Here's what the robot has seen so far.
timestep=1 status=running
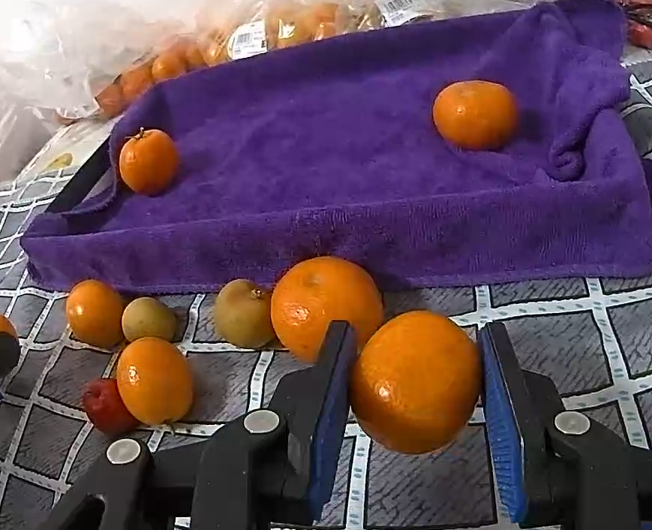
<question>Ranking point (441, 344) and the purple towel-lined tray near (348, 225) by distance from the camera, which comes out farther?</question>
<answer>the purple towel-lined tray near (348, 225)</answer>
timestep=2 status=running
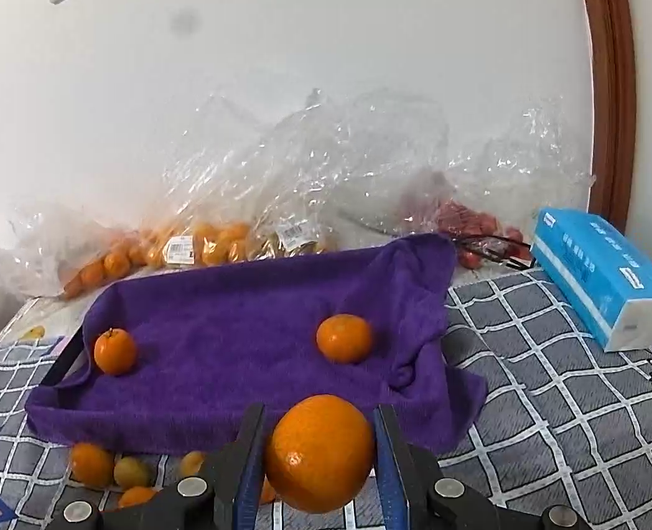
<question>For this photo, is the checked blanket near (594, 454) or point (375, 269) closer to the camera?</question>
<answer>the checked blanket near (594, 454)</answer>
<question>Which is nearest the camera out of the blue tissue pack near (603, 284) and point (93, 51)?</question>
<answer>the blue tissue pack near (603, 284)</answer>
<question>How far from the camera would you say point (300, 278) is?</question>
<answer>about 39.0 cm</answer>
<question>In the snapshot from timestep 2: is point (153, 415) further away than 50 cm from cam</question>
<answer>no</answer>
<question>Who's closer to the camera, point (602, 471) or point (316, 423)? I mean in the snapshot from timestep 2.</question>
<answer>point (316, 423)</answer>
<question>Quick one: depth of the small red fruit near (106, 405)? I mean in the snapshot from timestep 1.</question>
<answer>about 16.6 cm</answer>
